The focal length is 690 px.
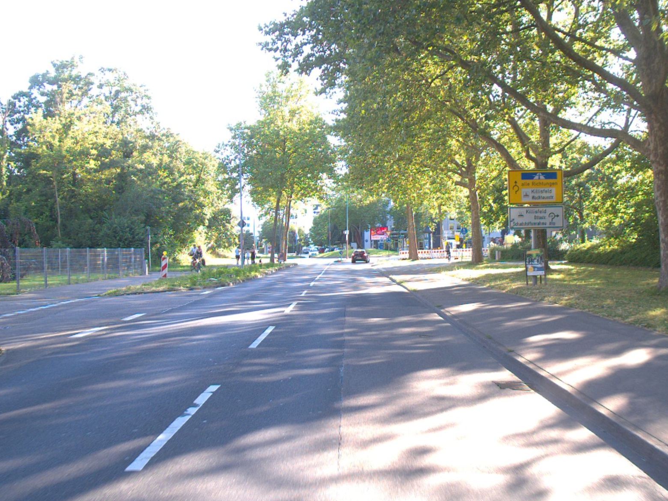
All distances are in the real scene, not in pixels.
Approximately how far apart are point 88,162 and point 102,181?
4.09m

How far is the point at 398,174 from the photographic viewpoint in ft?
140

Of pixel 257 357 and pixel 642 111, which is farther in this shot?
pixel 642 111

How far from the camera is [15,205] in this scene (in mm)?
56267

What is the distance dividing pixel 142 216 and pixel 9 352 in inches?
1688

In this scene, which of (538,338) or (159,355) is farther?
(538,338)

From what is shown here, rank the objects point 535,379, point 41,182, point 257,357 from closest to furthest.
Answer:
point 535,379, point 257,357, point 41,182

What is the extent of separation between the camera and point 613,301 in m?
16.5

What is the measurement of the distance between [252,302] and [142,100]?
53520 millimetres

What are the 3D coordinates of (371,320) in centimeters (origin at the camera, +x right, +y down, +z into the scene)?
(81, 143, 1489)

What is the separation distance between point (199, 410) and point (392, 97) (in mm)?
20626

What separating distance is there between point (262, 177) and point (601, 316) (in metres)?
49.1

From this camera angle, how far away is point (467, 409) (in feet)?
21.5

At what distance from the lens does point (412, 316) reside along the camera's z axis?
52.5 feet

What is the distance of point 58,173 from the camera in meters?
55.5

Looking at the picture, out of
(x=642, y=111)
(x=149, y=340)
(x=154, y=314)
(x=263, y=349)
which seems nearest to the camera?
(x=263, y=349)

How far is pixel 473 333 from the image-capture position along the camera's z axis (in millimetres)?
12881

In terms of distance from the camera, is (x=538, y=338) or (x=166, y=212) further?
(x=166, y=212)

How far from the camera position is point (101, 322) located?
619 inches

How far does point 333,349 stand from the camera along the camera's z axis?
10.5 meters

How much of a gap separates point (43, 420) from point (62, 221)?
5336cm

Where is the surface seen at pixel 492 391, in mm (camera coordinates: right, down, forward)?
(1730, 1471, 7538)

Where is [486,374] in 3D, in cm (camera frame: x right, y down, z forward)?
(189, 146, 856)
